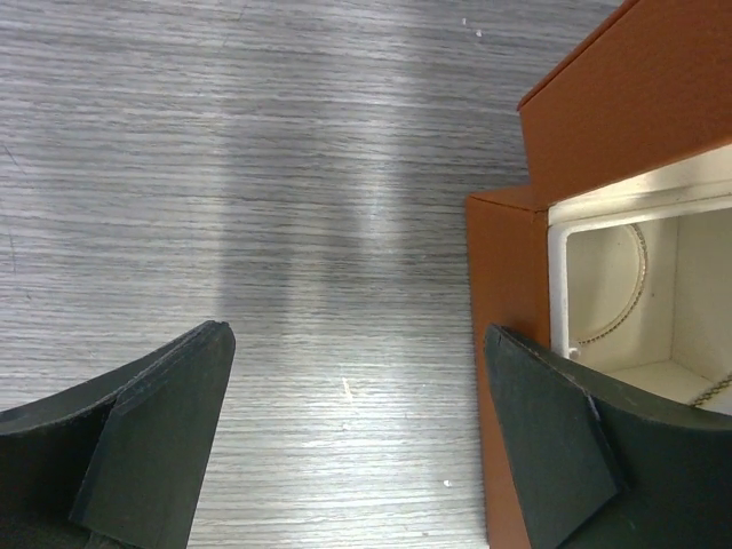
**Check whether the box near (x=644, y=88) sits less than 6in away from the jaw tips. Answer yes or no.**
yes

